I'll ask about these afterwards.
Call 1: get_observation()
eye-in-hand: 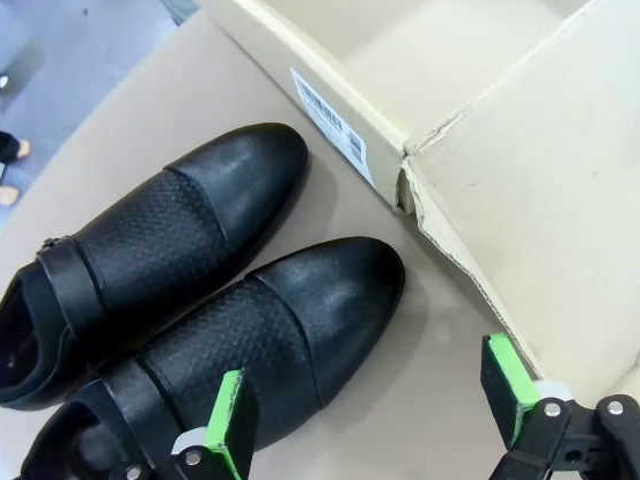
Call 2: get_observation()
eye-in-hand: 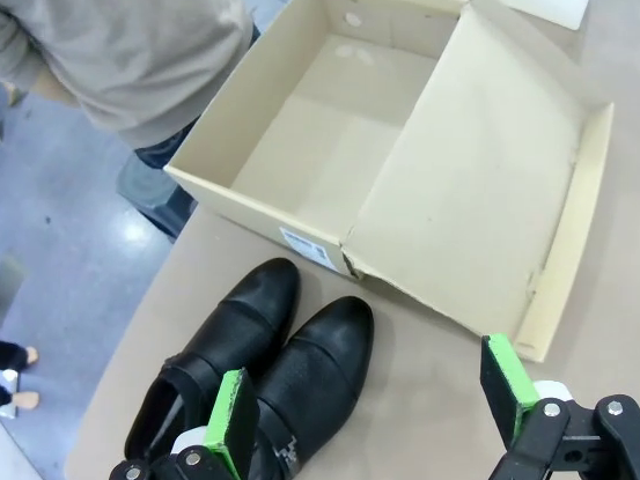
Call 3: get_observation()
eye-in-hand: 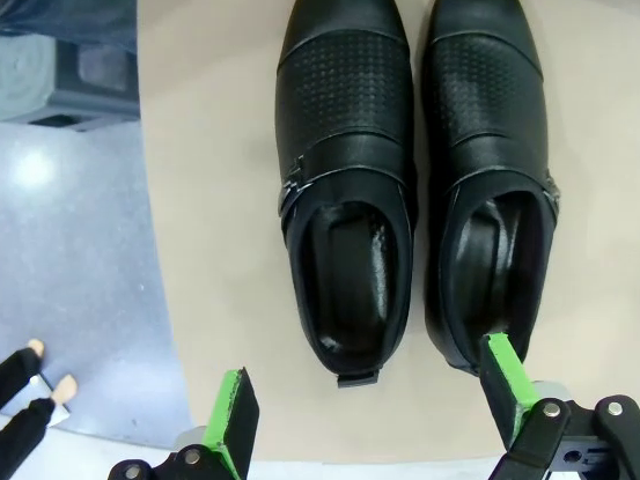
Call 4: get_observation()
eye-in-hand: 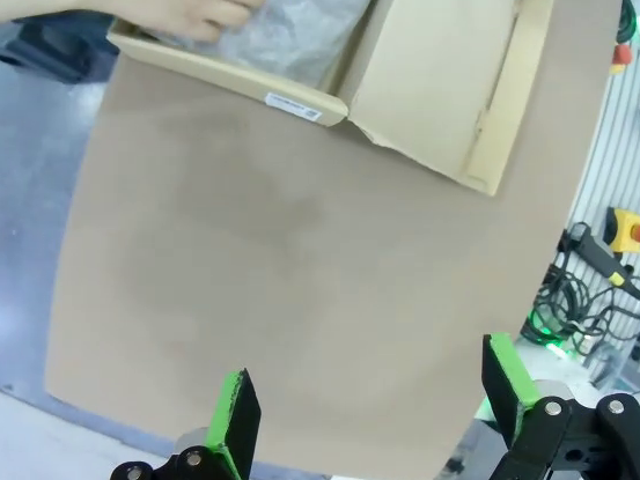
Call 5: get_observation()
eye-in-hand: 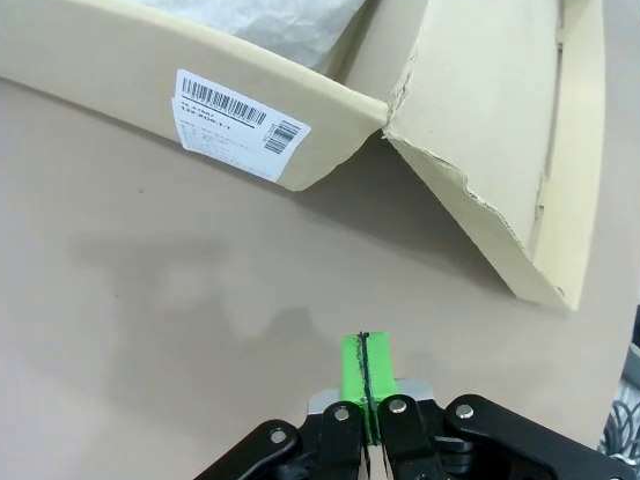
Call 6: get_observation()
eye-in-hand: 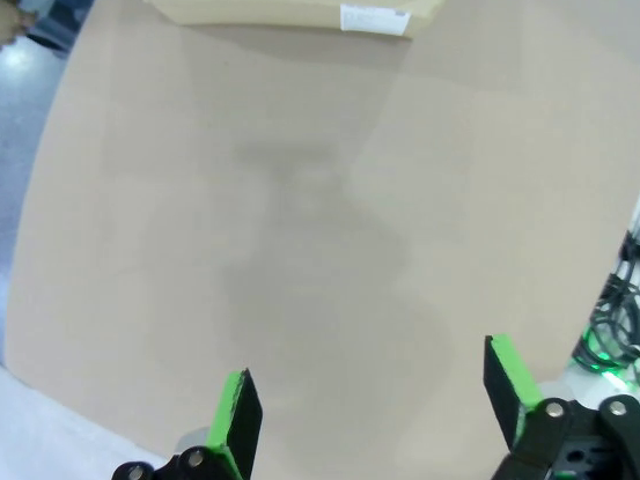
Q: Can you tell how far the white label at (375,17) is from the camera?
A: 28.9 centimetres.
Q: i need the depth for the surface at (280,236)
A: 37.1 centimetres.
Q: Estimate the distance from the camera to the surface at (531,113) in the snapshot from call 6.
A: 35.3 centimetres.
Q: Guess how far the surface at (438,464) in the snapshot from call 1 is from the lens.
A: 23.1 centimetres.
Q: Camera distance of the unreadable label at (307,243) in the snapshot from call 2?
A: 38.1 centimetres.
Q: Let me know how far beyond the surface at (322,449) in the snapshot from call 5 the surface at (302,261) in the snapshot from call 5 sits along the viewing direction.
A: 14.1 centimetres.
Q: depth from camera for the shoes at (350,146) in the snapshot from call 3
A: 20.9 centimetres.
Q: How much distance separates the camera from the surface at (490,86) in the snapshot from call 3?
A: 22.2 centimetres.
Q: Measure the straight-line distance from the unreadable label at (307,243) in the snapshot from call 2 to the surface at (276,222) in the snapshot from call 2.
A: 3.4 centimetres.
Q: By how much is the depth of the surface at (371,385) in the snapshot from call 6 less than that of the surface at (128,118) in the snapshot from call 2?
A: 23.1 centimetres.
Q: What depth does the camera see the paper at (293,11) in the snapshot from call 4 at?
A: 33.4 centimetres.
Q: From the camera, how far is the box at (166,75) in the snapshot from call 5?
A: 13.1 centimetres.
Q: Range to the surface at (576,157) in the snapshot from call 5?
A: 28.3 centimetres.
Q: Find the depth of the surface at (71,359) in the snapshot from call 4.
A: 45.1 centimetres.
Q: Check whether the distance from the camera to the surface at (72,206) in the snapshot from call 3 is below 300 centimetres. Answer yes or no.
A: Yes.
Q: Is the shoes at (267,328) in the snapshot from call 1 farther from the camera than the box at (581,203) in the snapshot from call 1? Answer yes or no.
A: Yes.
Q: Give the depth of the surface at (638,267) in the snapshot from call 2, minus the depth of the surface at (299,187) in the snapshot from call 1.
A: 12.8 centimetres.
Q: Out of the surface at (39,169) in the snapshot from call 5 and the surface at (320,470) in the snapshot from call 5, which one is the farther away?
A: The surface at (39,169) in the snapshot from call 5.
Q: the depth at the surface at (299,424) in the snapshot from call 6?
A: 40.6 centimetres.
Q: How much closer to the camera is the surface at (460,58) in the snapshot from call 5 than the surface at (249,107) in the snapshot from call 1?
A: 13.2 centimetres.
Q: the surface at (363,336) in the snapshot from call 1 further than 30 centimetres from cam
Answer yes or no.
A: No.
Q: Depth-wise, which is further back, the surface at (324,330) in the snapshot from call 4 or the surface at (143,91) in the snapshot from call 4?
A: The surface at (324,330) in the snapshot from call 4.
